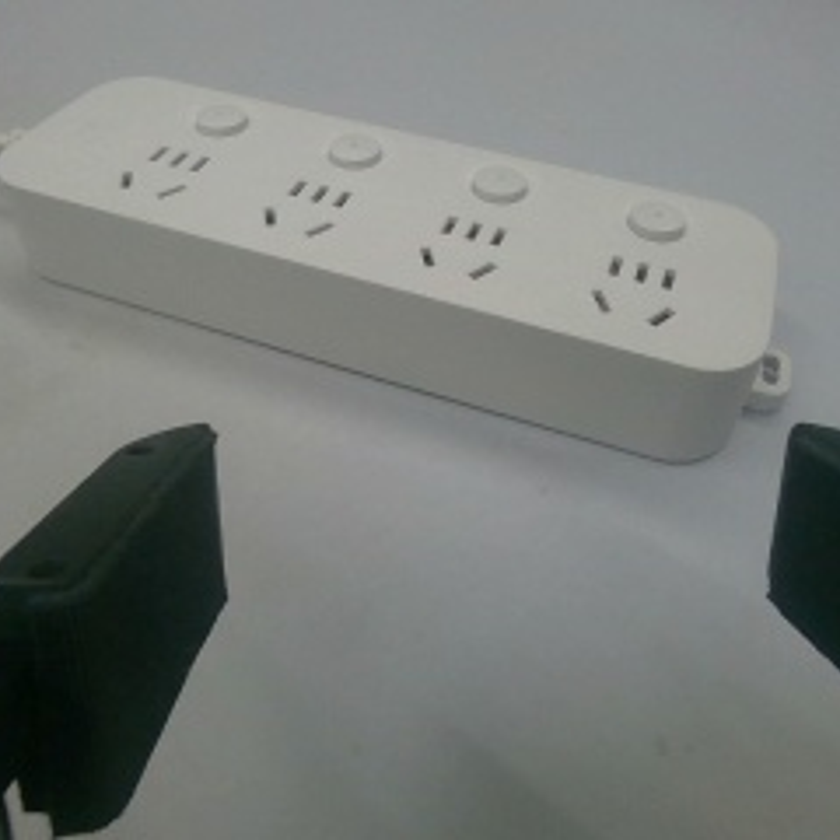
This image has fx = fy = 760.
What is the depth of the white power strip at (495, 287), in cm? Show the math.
Physical size ≈ 19.0 cm
Edges: (2, 177), (768, 348)
Size in the image = √((768 − 2)² + (348 − 177)²) = 785 px
Distance = focal length × physical size / size in the image = 760 × 19.0 / 785 = 18.4 cm
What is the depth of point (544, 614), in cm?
15.5
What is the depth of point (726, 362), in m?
0.159
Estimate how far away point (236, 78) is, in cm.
29.9
